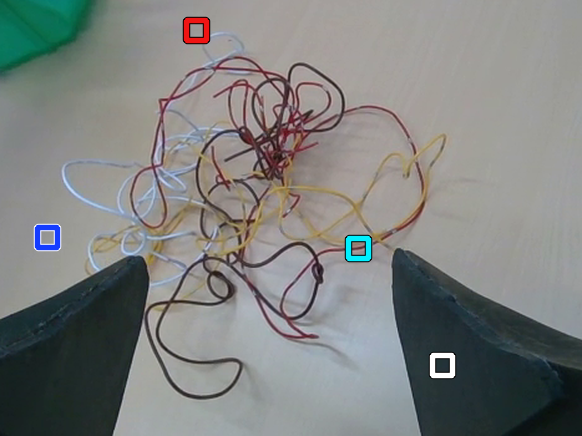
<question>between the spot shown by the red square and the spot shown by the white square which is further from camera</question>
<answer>the spot shown by the red square</answer>
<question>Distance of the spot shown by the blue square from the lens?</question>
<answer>390 millimetres</answer>
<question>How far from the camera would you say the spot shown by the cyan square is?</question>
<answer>266 millimetres</answer>
